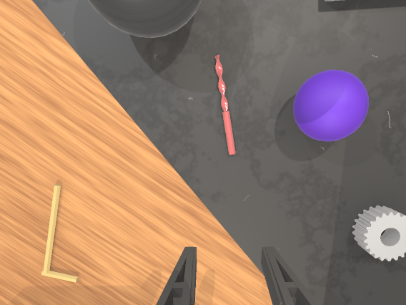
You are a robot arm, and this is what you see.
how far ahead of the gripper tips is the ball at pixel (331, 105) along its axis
approximately 4.2 centimeters

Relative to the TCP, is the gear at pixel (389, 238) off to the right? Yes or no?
yes

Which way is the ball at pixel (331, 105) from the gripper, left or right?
right

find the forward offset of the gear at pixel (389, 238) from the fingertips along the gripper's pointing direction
approximately 5.5 centimeters

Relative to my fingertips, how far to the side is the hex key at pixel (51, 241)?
12.0 centimeters to the left

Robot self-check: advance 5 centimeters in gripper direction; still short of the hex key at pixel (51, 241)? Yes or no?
yes

